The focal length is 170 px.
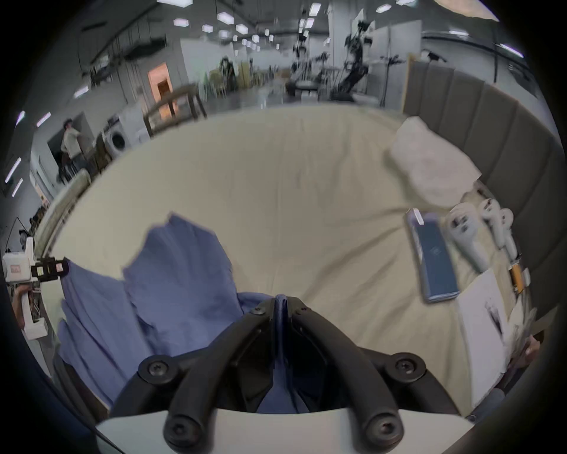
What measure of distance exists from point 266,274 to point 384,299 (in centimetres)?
14.4

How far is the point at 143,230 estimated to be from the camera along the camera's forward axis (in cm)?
25.7

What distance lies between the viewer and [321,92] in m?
2.831

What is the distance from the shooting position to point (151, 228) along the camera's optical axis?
249 millimetres

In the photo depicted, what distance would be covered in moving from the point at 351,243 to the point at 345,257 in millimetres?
24

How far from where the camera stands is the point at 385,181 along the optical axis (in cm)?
27.8

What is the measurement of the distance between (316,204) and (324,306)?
0.151 m

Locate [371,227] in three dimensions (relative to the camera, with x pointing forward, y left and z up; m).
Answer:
(0.220, -0.126, 0.000)

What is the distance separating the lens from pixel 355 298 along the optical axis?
6.60 inches

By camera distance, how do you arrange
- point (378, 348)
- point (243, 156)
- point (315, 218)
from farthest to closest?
point (243, 156)
point (315, 218)
point (378, 348)

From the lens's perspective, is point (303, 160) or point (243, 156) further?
point (243, 156)

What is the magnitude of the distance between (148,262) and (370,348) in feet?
1.019

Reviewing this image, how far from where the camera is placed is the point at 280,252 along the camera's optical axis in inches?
8.32

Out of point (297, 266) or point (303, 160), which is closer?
point (297, 266)

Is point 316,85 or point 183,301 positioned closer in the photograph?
point 183,301

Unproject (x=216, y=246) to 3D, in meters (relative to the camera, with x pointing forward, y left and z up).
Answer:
(0.210, 0.089, -0.025)

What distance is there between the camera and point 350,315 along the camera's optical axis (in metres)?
0.157

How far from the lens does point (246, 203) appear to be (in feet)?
0.879

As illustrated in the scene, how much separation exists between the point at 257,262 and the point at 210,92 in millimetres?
7257

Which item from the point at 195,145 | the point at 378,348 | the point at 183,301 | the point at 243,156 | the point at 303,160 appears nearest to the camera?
the point at 378,348

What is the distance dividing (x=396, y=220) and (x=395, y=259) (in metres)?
0.070

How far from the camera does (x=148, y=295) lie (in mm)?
165

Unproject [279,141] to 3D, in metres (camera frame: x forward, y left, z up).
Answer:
(0.400, 0.011, 0.223)
